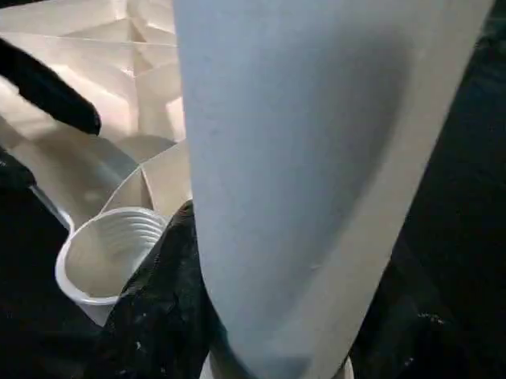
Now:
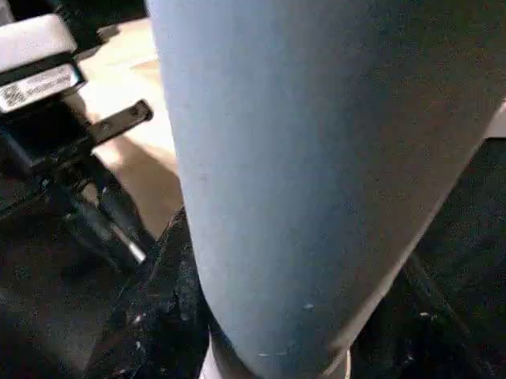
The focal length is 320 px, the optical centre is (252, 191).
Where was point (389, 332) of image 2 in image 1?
on the gripper
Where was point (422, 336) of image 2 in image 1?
on the gripper
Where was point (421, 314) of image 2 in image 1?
on the gripper
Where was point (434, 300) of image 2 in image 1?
on the gripper
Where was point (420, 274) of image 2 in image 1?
on the gripper
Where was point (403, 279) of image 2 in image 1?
on the gripper
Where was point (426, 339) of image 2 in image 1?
on the gripper
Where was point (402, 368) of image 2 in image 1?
on the gripper
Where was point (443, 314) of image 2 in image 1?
on the gripper
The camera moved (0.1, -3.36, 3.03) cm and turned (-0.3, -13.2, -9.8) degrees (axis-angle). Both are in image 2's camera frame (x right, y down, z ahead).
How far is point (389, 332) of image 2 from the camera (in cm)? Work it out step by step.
In image 1: it moves with the camera, so can't triangulate
Depth by eye ≈ 7.3 cm
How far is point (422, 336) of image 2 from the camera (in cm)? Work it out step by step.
In image 1: it moves with the camera, so can't triangulate
Depth by eye ≈ 6.7 cm
